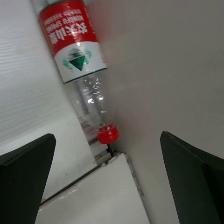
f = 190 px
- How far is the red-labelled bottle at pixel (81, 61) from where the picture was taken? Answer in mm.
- 227 mm
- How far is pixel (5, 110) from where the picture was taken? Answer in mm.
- 218 mm
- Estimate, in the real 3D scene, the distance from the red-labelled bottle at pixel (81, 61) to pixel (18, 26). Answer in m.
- 0.088 m
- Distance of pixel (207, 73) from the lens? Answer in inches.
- 6.4 in
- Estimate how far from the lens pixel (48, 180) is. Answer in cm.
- 24.4 cm
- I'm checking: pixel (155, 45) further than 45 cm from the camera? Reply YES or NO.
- NO
